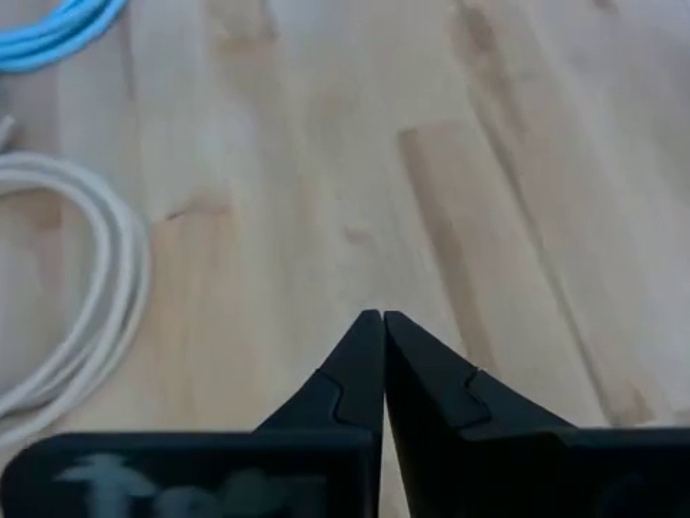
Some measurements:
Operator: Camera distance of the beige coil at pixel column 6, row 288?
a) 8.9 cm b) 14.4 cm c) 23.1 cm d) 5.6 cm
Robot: c) 23.1 cm
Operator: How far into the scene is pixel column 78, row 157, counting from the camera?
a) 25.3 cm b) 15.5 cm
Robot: a) 25.3 cm
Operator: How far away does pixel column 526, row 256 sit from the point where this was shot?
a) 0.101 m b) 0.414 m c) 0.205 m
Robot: c) 0.205 m
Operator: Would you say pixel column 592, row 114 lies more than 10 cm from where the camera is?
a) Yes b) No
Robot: a) Yes
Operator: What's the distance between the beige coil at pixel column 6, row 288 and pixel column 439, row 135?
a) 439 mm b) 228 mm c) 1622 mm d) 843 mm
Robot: b) 228 mm
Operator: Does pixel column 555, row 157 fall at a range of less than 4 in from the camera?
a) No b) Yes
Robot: a) No
